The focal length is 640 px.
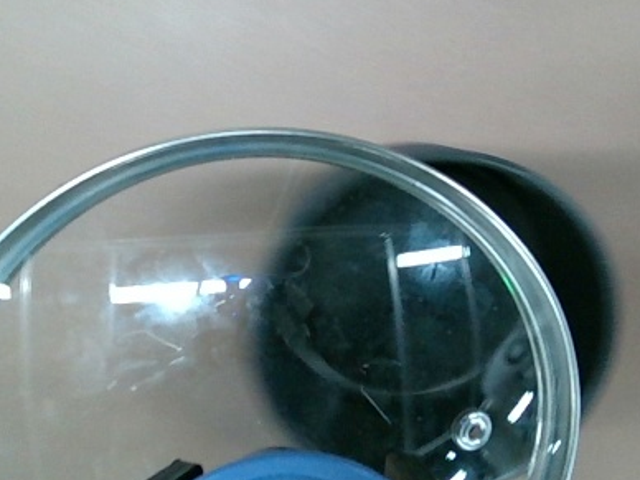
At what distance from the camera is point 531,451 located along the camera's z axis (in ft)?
0.606

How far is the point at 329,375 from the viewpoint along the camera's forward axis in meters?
0.245

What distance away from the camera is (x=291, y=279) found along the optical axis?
10.33 inches

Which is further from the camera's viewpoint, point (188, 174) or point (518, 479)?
point (188, 174)

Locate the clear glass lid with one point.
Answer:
(132, 358)

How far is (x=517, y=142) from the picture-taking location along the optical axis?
0.349m

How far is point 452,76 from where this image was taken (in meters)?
0.339

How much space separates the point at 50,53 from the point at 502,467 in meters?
0.291

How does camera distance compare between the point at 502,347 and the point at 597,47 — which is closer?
the point at 502,347

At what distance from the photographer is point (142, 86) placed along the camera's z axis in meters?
0.336

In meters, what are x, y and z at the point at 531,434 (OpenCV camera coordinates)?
(0.062, 0.057, 0.185)

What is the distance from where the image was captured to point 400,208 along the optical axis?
19.8 centimetres

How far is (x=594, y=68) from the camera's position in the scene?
1.115 feet

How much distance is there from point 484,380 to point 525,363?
0.046 feet

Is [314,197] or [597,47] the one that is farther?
[597,47]

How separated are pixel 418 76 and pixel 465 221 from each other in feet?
0.589

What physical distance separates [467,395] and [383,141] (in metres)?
0.181

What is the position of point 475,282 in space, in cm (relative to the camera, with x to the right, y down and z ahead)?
(4.8, 1.3, 19.6)

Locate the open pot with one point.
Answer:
[527,276]
